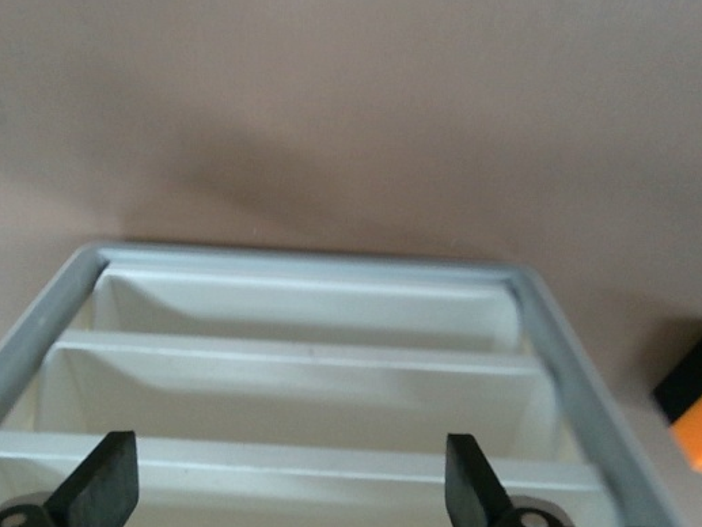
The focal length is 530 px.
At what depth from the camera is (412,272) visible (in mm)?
328

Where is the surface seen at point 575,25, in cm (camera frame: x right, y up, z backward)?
(11.1, 11.9, -26.7)

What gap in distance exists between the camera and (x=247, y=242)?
335 millimetres

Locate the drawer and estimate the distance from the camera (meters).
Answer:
(306, 296), 0.322 meters

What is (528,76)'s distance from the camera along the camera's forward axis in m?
0.280

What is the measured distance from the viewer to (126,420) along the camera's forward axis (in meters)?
0.280

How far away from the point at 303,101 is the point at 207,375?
0.156 meters

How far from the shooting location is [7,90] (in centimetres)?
28.6

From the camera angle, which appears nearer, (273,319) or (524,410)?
(524,410)

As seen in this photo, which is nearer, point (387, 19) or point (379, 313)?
point (387, 19)

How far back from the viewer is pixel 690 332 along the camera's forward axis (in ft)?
1.199

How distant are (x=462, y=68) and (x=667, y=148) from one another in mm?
125

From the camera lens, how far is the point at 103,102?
29.0 cm

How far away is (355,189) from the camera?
315 millimetres

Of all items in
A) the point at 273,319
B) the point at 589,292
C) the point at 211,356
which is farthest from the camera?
the point at 589,292

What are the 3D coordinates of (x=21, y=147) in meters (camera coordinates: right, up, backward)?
(-0.198, 0.070, -0.304)

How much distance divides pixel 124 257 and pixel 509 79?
245 mm

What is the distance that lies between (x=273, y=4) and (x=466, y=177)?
0.141 m
